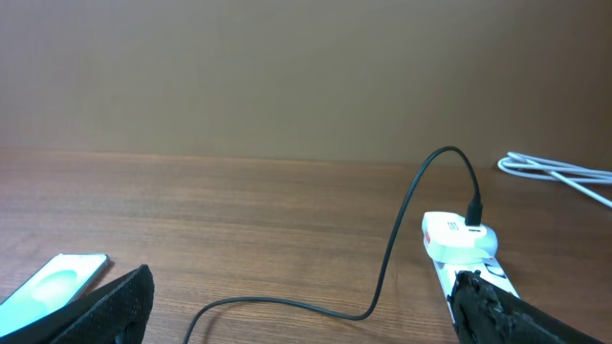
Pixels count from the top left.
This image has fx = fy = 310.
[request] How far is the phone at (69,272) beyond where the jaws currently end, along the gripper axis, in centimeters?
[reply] Approximately 19 centimeters
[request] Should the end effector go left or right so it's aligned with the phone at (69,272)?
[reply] Left
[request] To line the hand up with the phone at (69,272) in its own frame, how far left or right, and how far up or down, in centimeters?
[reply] 26 centimeters left, 18 centimeters down
